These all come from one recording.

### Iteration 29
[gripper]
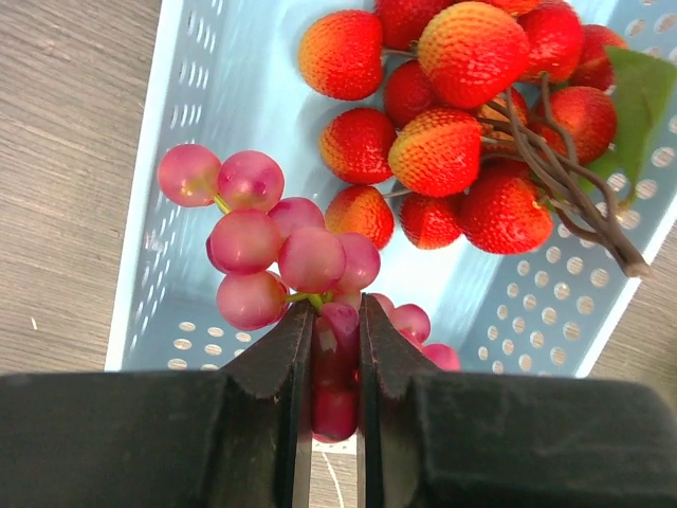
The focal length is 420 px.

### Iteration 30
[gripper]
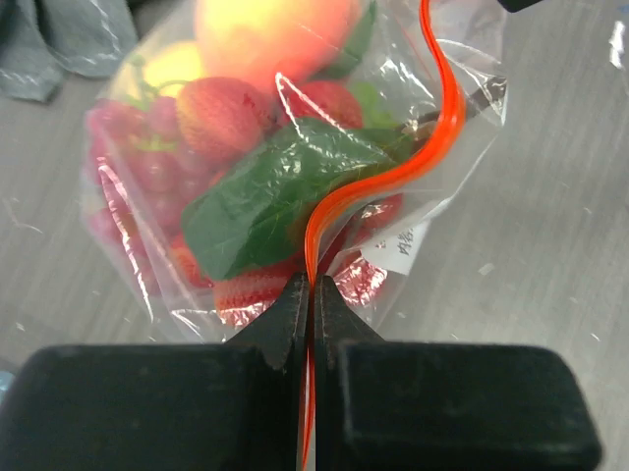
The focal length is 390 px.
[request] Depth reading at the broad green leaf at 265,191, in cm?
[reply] approximately 12.6 cm
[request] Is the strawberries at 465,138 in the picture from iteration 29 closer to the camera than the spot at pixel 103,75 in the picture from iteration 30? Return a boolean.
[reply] true
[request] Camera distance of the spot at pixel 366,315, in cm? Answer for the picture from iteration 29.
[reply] approximately 11.9 cm
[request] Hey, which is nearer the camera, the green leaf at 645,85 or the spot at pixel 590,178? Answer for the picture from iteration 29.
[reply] the spot at pixel 590,178
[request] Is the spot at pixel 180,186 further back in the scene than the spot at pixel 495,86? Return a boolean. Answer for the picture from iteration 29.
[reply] false
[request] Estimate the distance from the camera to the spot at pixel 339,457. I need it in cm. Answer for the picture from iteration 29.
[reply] approximately 29.6 cm
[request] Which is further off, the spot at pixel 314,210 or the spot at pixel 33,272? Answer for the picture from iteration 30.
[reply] the spot at pixel 33,272
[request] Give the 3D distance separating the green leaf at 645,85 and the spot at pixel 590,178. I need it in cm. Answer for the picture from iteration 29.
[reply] approximately 6.5 cm
